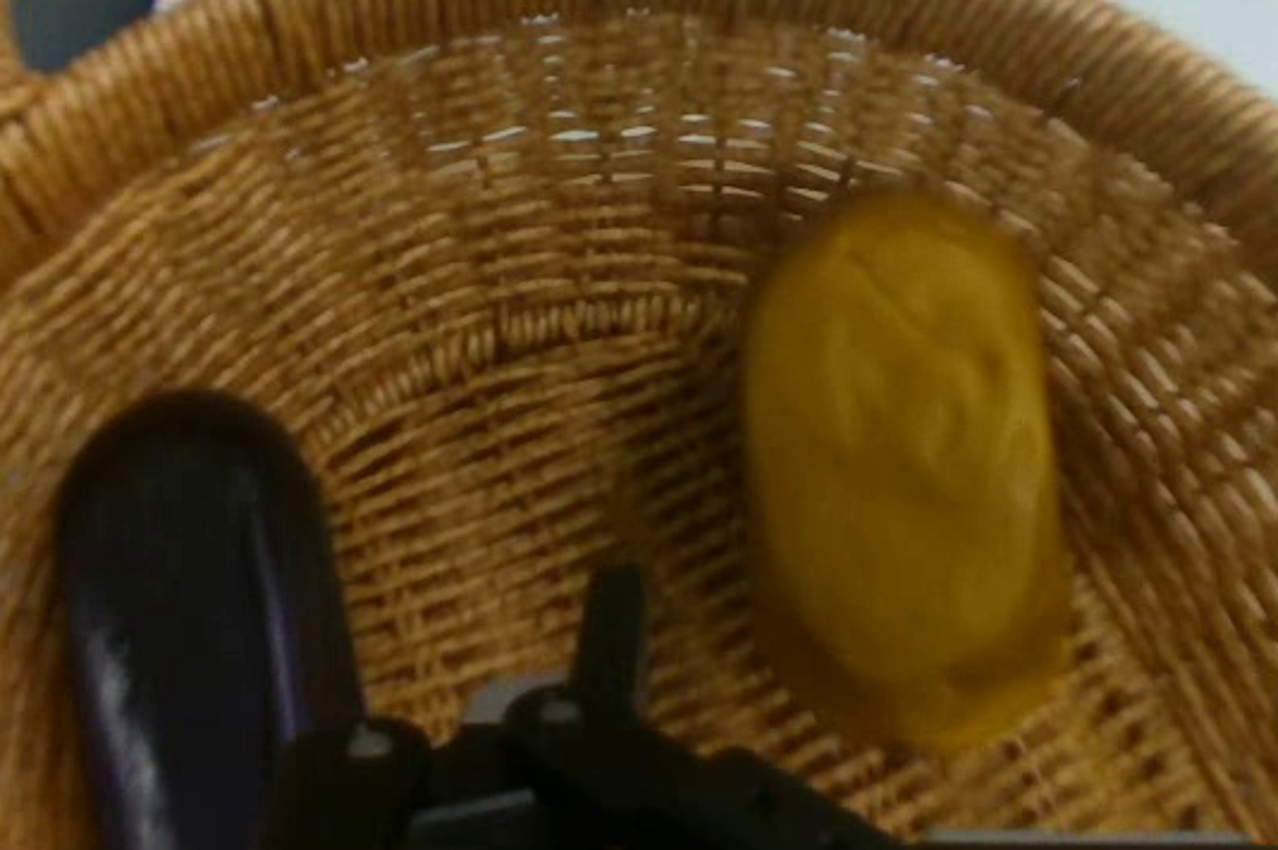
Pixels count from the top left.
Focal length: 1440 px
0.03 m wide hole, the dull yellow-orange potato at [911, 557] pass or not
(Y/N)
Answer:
N.
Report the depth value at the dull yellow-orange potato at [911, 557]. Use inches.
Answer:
About 8 in.
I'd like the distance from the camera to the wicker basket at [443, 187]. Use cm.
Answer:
About 26 cm.
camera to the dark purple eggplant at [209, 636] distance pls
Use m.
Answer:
About 0.22 m.
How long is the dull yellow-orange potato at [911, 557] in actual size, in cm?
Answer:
About 8 cm.
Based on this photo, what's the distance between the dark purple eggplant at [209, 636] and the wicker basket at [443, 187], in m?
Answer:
About 0.09 m.
